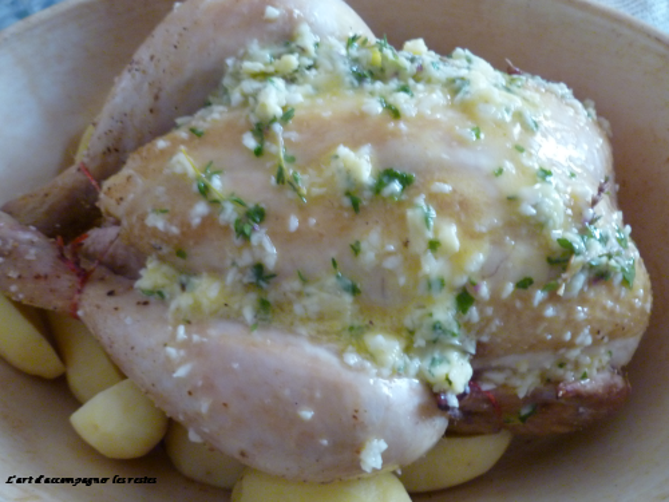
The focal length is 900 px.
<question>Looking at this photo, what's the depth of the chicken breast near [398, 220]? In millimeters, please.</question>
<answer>284 mm.</answer>
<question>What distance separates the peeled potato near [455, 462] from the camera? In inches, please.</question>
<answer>12.5 in.</answer>
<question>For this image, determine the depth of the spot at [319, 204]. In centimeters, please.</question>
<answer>28.6 cm.</answer>
